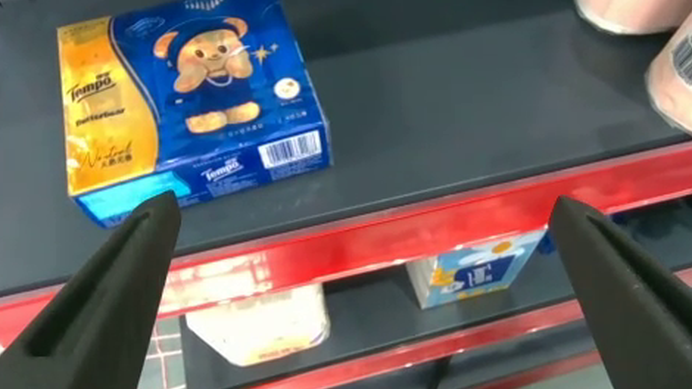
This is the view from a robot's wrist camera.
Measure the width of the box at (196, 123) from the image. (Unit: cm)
Around 15.4 cm across.
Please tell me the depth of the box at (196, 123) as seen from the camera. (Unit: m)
Estimated at 0.294 m.
